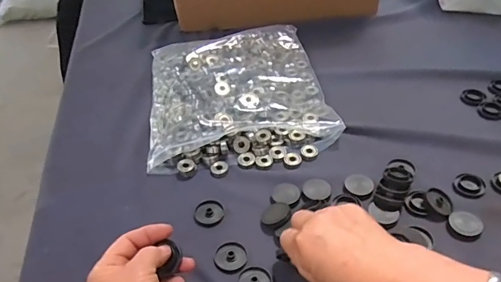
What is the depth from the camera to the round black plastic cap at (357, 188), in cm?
48.5
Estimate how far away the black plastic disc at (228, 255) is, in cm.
43.1
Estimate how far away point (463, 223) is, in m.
0.436
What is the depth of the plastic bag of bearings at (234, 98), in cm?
62.0
